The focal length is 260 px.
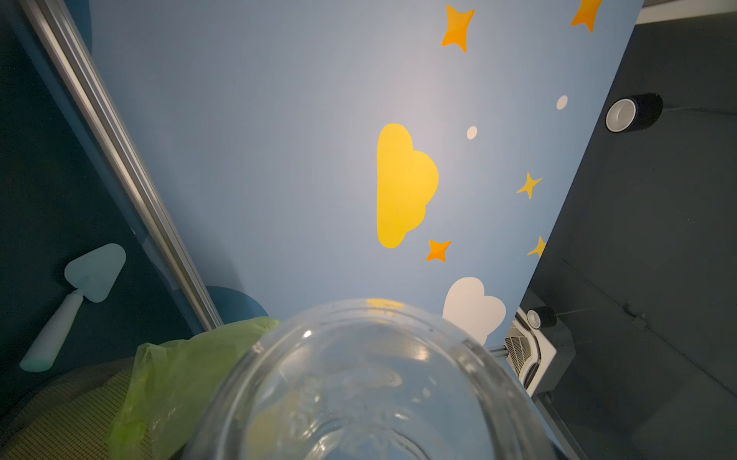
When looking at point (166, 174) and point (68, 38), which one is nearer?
point (68, 38)

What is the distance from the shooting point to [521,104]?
0.466 meters

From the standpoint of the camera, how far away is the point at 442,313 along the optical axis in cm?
75.9

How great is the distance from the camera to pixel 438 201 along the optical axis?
0.556m

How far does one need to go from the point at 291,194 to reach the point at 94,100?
28.6cm

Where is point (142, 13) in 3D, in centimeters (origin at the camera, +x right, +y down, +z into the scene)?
(-28.6, -28.6, 33.5)

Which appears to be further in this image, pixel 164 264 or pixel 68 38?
pixel 164 264

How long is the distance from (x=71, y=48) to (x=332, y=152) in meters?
0.348

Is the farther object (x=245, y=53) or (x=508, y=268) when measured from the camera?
(x=508, y=268)

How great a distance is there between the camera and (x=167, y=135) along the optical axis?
414 millimetres

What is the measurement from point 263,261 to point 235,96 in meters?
0.302

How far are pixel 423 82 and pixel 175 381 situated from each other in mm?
500

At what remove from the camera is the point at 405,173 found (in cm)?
50.8

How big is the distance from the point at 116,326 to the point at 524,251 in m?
0.880

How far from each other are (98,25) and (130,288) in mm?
369

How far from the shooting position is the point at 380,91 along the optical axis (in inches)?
16.51

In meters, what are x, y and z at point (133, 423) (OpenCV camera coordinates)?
(-0.217, 0.154, 0.242)

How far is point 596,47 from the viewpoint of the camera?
0.433 metres

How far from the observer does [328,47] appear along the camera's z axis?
1.236 feet

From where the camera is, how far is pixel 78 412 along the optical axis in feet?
0.861

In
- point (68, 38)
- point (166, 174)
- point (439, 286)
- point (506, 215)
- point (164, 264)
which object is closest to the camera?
point (68, 38)

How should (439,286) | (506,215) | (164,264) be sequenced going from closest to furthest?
(164,264), (506,215), (439,286)

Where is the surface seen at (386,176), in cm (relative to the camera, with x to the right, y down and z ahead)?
(4.5, -13.0, 50.5)
